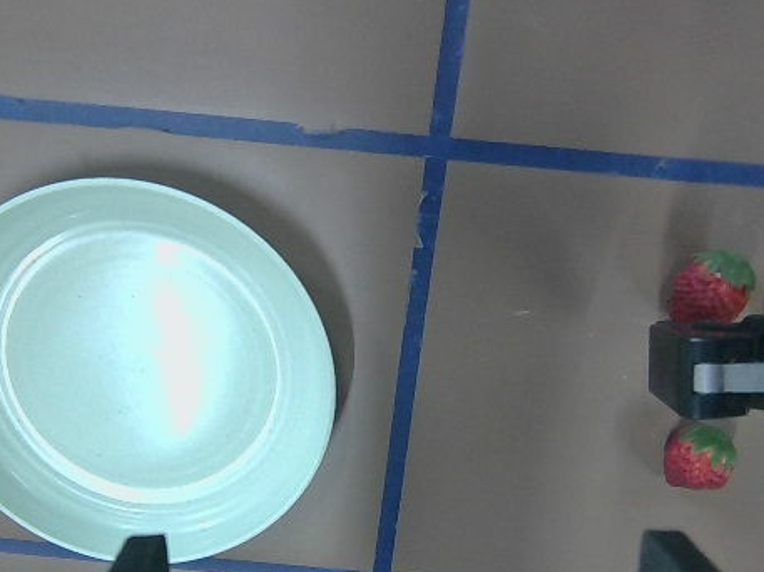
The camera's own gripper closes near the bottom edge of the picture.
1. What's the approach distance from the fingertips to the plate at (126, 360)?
9 inches
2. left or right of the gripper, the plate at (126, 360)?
left
